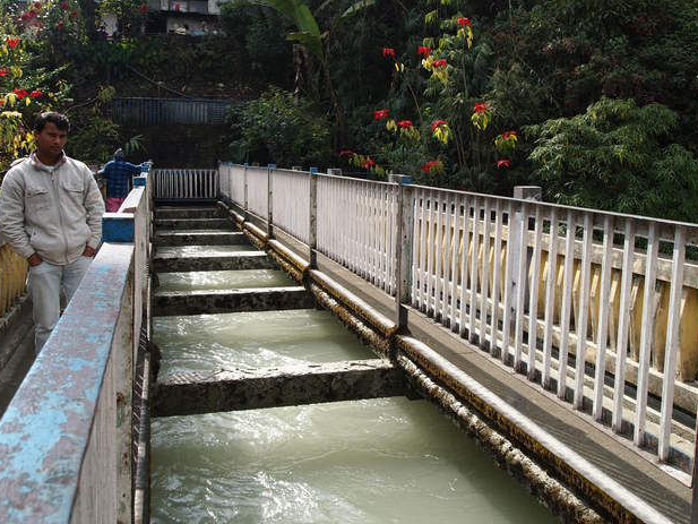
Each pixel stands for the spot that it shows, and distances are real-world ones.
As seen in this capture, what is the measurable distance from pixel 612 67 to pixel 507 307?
8260mm

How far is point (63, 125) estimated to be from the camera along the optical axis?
4.27 metres

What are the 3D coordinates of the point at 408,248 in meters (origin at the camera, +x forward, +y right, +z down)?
(4.91, 0.43, -0.10)

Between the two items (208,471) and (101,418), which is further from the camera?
(208,471)

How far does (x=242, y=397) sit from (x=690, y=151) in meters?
8.23

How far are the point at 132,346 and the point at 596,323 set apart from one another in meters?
2.05

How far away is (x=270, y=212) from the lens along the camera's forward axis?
33.2 feet

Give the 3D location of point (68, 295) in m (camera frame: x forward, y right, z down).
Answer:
(4.52, -1.81, 0.22)

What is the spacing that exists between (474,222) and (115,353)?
2.52m

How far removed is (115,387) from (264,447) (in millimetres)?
2517

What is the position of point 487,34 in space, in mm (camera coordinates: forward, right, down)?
(12910, 2606, -4292)

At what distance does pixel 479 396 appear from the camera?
3.56m

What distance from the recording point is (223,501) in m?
3.45

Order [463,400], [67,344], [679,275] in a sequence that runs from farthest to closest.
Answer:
[463,400] > [679,275] > [67,344]

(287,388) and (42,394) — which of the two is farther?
(287,388)

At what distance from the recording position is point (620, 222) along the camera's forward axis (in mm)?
2739

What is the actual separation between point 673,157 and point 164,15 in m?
21.8

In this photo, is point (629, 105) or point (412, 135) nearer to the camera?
point (629, 105)

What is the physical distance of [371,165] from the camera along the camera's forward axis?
14.2 m

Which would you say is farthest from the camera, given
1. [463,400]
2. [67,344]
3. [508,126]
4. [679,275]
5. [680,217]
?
[508,126]

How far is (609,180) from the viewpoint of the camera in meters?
9.13

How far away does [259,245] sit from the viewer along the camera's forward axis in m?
10.7

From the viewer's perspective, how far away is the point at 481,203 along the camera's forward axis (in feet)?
12.6
